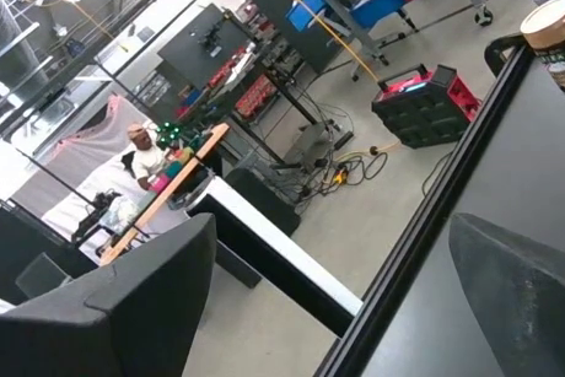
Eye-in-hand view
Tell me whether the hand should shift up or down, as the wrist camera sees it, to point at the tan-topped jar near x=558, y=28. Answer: up
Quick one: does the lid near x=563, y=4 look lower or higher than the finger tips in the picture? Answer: higher
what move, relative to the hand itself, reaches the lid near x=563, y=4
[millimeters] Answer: right 261 millimetres, then up 67 millimetres, then forward 341 millimetres
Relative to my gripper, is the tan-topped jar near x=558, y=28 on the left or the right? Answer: right
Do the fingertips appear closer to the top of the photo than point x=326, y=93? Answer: no
